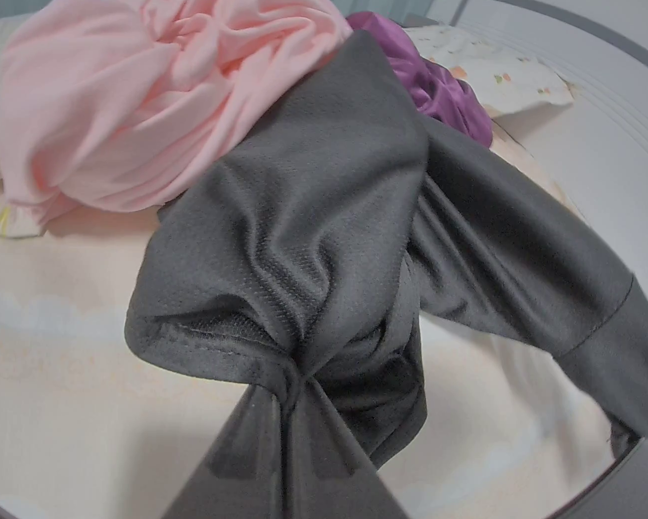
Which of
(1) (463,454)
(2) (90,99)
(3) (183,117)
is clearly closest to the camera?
(2) (90,99)

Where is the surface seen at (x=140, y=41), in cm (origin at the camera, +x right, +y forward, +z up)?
(-5.9, 5.6, 7.5)

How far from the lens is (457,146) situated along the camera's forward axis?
115 mm

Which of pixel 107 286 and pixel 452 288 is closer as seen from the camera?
pixel 107 286

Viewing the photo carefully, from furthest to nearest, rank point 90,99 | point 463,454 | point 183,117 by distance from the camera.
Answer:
point 463,454
point 183,117
point 90,99

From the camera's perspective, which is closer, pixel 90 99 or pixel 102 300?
pixel 90 99

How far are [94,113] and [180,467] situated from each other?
11.5cm

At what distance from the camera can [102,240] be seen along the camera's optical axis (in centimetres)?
9.0

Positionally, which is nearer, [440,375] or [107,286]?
[107,286]

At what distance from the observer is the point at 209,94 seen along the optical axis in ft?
0.255

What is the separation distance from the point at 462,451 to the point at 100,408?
0.152 m

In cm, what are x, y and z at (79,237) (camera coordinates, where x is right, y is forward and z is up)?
(-10.9, 8.5, 0.9)

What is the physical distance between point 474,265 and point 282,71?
12.7cm

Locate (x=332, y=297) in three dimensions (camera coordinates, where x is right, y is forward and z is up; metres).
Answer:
(0.003, 0.084, -0.012)

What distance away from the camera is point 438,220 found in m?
0.124

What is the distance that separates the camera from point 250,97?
8.7 cm

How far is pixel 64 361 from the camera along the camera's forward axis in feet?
0.196

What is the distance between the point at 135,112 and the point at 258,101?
47 millimetres

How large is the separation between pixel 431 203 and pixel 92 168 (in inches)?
5.74

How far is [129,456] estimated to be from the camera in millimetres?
56

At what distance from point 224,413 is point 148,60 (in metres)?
0.123

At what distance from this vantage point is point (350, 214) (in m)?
0.093

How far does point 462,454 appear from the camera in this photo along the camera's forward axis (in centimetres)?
10.1
